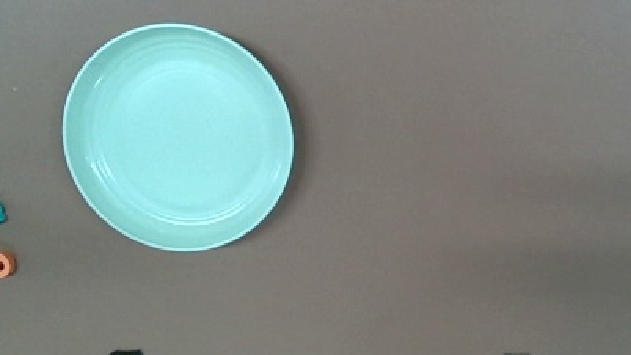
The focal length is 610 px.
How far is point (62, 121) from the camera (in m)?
0.544
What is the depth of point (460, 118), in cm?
53.8
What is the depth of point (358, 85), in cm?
53.4
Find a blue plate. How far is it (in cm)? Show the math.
Location: (175, 120)
Opposite edges: (63, 137), (292, 137)
Size in pixels = 292 - 63 = 229 px
Actual size ~ 19.8 cm
Distance from the camera = focal length * actual size / size in pixels = 610 * 19.8 / 229 = 52.7 cm
